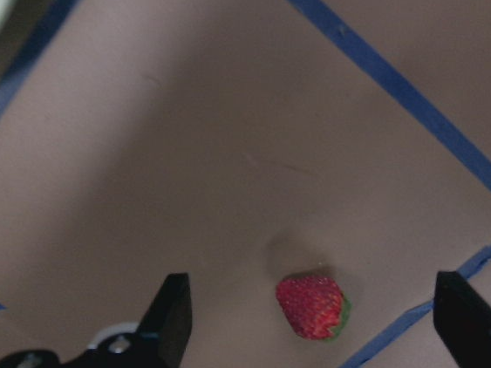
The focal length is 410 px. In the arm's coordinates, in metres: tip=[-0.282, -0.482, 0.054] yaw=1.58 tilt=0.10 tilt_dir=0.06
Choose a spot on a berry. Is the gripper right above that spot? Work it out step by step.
Berry: pixel (315, 306)
Going straight down, the gripper lands at: (305, 229)
Gap right in the image: about 0.004 m
Gap up in the image: about -0.031 m
Image right, in the arm's axes = (cos(yaw), sin(yaw)) = (cos(1.58), sin(1.58)) = (-0.009, 1.000)
Image up, in the arm's axes = (-sin(yaw), cos(yaw)) = (-1.000, -0.009)
Move = gap right * image right + gap up * image up = 0.004 * (-0.009, 1.000) + (-0.031) * (-1.000, -0.009) = (0.031, 0.004) m
Target = tip + move = (-0.282, -0.482) + (0.031, 0.004) = (-0.251, -0.478) m
Distance to move = sqrt(0.031^2 + 0.004^2) = 0.031 m
Lined up (within 0.02 m)? 0.031 >= 0.02, so no
